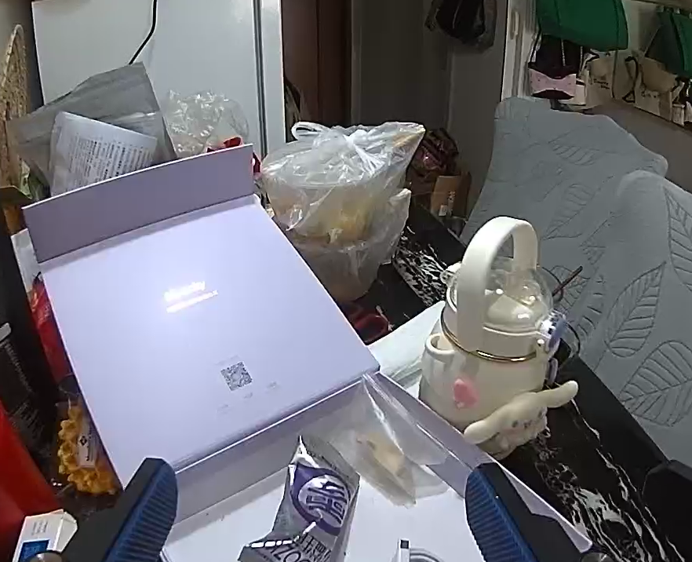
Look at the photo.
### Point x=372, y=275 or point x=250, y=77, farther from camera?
Point x=250, y=77.

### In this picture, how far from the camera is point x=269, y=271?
421 millimeters.

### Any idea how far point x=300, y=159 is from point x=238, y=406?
261 millimeters.

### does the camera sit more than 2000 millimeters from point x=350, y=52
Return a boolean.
True

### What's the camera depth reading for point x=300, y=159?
480 millimeters.

